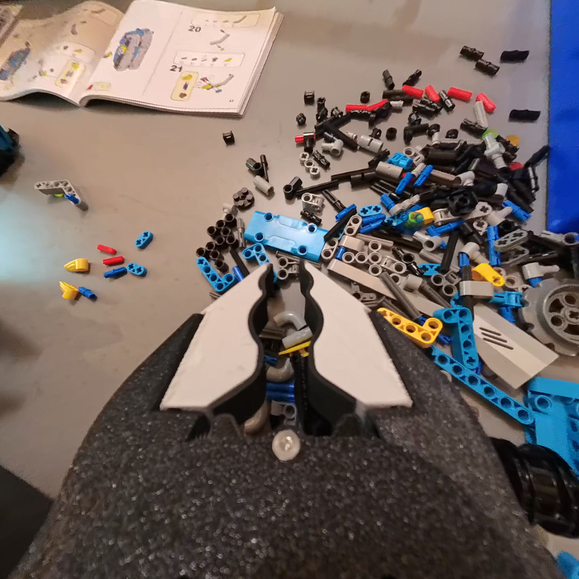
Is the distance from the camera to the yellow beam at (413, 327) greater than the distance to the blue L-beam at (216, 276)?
No
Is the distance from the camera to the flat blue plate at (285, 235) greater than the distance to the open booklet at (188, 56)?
No
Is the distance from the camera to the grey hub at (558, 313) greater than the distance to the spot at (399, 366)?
Yes
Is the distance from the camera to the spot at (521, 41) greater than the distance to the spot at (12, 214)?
No
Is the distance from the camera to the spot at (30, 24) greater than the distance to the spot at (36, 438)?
Yes
